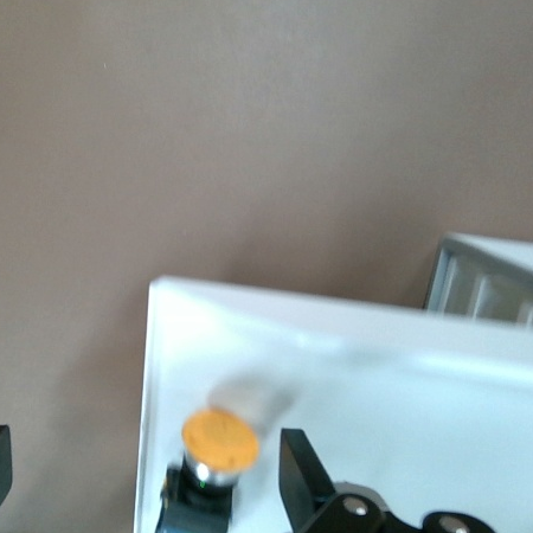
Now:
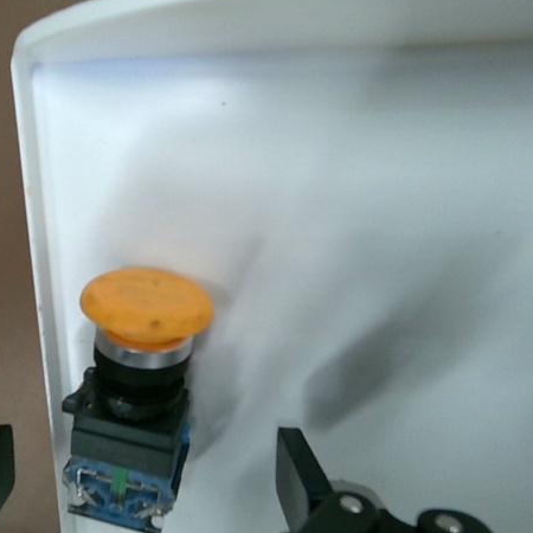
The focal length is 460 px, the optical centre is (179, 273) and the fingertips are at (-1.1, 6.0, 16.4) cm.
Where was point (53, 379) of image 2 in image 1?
[143, 455]
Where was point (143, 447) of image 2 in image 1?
[207, 524]
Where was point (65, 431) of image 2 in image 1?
[152, 500]
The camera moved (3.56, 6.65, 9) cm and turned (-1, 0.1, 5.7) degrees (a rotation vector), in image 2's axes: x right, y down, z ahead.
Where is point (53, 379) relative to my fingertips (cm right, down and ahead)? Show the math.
In image 1: (143, 455)
Lens distortion: small
Without the rotation = (143, 455) rotated by (1, -0.1, -5.7) degrees = (160, 448)
Parallax in x = 160 − 53 = 107 px
Pixels from centre = 160 − 179 = -19 px
Depth = (focal length × move right − pixels from centre × move ahead) ÷ parallax = (460 × 3.56 − (-19) × 9) ÷ 107 = (1637.6 − (-171)) ÷ 107 = 1808.6 ÷ 107 = 16.9 cm
Right of the camera = (x − centre x) × depth ÷ focal length = (53 − 179) × 16.9 ÷ 460 = -4.6 cm
Down from the camera = (y − centre y) × depth ÷ focal length = (379 − 273) × 16.9 ÷ 460 = 3.9 cm
From the fingertips = (right, down, depth) − fingertips = (-4.6, 3.9, 16.9) − (-1.1, 6.0, 16.4) = (-3.5, -2.1, 0.5) cm
If I closed now, would that point be between the fingertips? no
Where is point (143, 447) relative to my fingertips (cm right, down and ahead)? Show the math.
In image 1: (207, 524)
Lens distortion: small
Without the rotation = (207, 524) rotated by (1, -0.1, -5.7) degrees = (230, 510)
Parallax in x = 230 − 143 = 87 px
Pixels from centre = 230 − 179 = 51 px
Depth = (focal length × move right − pixels from centre × move ahead) ÷ parallax = (460 × 3.56 − 51 × 9) ÷ 87 = (1637.6 − 459) ÷ 87 = 1178.6 ÷ 87 = 13.5 cm
Right of the camera = (x − centre x) × depth ÷ focal length = (143 − 179) × 13.5 ÷ 460 = -1.1 cm
Down from the camera = (y − centre y) × depth ÷ focal length = (447 − 273) × 13.5 ÷ 460 = 5.1 cm
From the fingertips = (right, down, depth) − fingertips = (-1.1, 5.1, 13.5) − (-1.1, 6.0, 16.4) = (0.0, -0.9, -2.9) cm
If I closed now, would that point be between the fingertips? maybe
